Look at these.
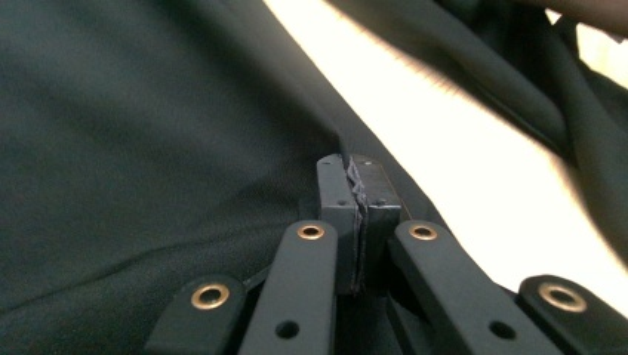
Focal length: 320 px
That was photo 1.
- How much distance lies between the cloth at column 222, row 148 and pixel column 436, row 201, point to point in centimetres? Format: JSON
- {"result_cm": 11.5}
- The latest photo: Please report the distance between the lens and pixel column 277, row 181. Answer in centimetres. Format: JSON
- {"result_cm": 14.9}
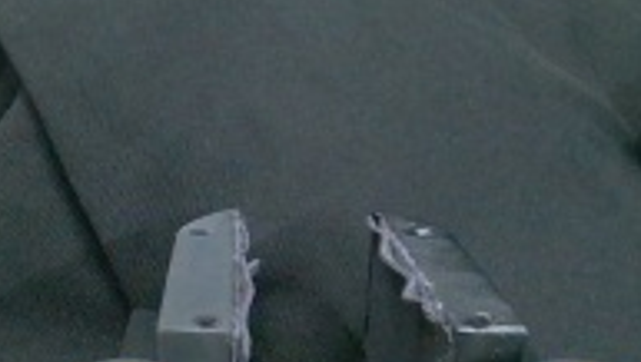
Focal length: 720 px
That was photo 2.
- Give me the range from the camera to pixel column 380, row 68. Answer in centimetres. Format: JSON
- {"result_cm": 18.4}
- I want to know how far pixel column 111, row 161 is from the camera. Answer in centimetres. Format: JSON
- {"result_cm": 13.1}
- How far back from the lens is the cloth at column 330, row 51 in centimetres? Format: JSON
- {"result_cm": 18.1}
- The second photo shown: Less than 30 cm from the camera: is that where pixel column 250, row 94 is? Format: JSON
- {"result": true}
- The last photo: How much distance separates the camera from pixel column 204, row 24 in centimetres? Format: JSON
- {"result_cm": 16.8}
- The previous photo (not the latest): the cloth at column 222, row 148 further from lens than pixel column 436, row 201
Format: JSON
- {"result": false}
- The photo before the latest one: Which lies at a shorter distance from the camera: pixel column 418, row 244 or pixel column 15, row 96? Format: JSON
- {"result": "pixel column 418, row 244"}
